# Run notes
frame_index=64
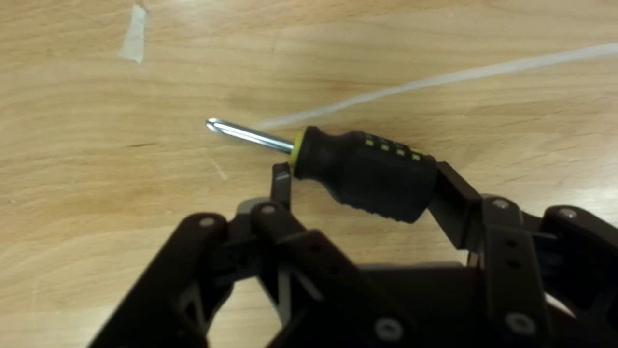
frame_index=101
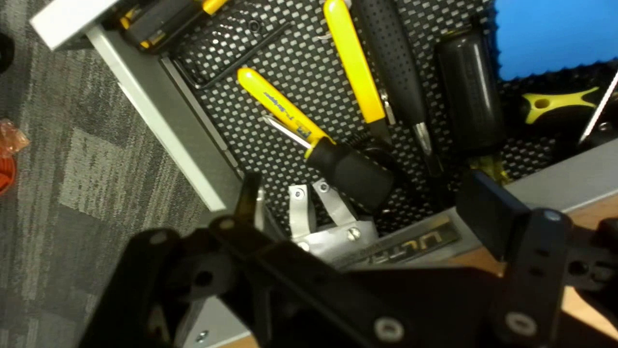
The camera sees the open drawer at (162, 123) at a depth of 207 millimeters.
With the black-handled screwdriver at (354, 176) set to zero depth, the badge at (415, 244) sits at -36 millimeters.
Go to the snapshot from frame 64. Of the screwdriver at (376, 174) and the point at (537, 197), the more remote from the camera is the point at (537, 197).
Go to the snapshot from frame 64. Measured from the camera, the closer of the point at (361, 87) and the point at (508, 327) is the point at (508, 327).
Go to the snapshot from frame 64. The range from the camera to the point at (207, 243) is 105 millimeters.
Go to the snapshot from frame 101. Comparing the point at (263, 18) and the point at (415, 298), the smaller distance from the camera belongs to the point at (415, 298).
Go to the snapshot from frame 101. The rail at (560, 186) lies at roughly 165 millimeters from the camera.
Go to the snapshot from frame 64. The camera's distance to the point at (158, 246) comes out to 181 millimeters.
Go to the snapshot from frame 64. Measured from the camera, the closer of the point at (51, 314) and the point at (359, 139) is the point at (359, 139).
